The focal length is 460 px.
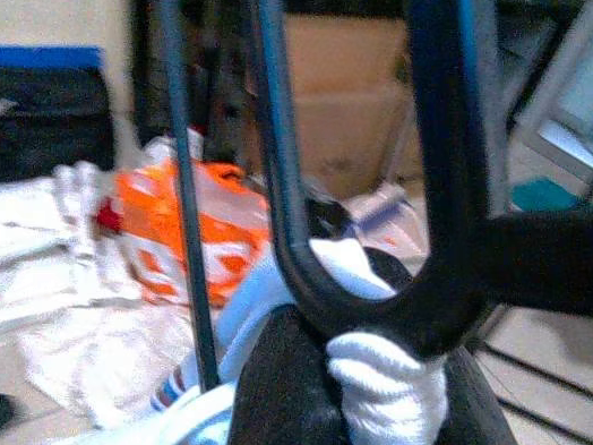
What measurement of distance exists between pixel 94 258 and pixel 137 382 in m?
0.33

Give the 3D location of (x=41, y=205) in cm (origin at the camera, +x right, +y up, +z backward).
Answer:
(-66.0, 4.4, -118.5)

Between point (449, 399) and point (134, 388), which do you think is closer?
point (449, 399)

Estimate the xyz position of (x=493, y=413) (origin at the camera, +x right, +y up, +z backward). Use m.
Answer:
(0.028, -0.027, -0.064)

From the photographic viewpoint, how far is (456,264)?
0.06 meters

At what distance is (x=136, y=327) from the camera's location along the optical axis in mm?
1005

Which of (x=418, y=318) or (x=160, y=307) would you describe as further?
(x=160, y=307)

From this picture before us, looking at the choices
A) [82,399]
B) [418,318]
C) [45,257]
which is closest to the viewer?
[418,318]

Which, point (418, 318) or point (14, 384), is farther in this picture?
point (14, 384)

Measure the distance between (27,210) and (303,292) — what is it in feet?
4.28

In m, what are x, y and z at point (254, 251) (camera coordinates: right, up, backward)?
(-0.088, -0.061, -0.949)

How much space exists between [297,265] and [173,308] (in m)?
1.04

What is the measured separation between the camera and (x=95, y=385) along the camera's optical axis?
35.16 inches

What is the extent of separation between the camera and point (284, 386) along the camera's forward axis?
0.202 ft

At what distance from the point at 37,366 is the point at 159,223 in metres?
0.37

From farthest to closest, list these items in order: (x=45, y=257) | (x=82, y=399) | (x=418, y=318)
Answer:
(x=45, y=257) > (x=82, y=399) > (x=418, y=318)

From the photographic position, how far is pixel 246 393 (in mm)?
65

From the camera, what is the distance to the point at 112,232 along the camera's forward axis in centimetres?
121.0

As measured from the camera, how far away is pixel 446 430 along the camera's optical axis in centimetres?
6.0

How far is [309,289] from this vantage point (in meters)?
0.07

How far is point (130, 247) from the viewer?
1041mm

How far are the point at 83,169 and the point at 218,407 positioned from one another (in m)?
1.38
